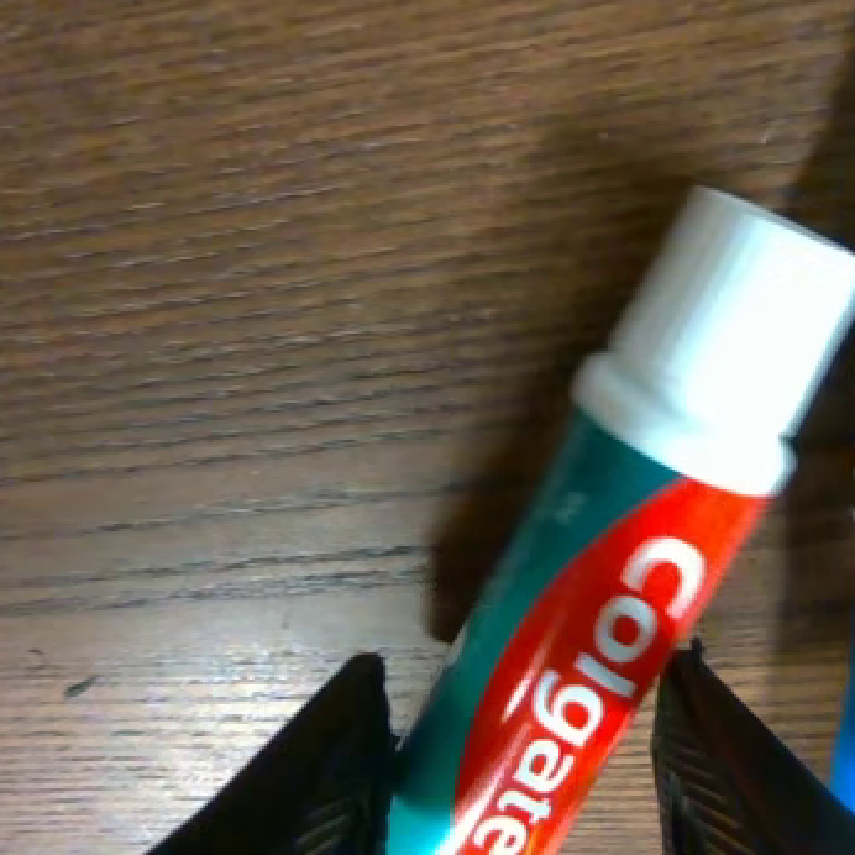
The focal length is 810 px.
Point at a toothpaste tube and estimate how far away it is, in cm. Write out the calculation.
Pixel: (690, 396)
Endpoints: (532, 510), (711, 595)
Size in pixels = √((711 − 532)² + (595 − 510)²) = 198 px
Real size ≈ 1.9 cm
Distance = focal length × real size ÷ size in pixels = 810 × 1.9 ÷ 198 = 7.8 cm
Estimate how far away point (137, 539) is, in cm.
10.9
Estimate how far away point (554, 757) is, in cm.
8.1
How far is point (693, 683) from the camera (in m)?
0.083
